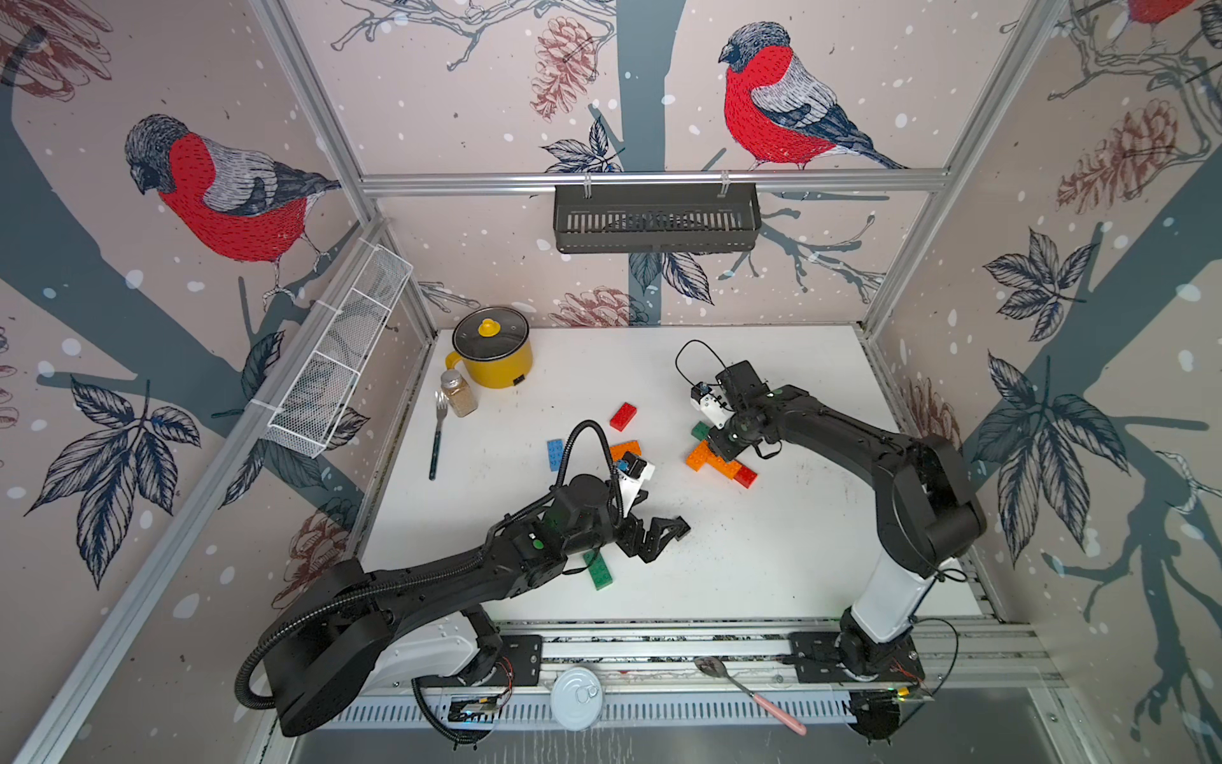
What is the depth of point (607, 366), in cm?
114.8
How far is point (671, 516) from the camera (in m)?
0.91
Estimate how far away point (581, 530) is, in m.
0.63
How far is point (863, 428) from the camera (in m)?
0.56
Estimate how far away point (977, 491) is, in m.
0.89
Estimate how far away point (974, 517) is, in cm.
49.6
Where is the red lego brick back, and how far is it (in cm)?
(624, 416), 103.4 cm
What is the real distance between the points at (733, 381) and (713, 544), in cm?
33.2
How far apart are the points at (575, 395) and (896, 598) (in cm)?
72.6
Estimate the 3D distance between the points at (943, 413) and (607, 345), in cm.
78.8
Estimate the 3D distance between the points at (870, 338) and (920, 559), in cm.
90.7
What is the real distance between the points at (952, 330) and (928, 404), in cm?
18.4
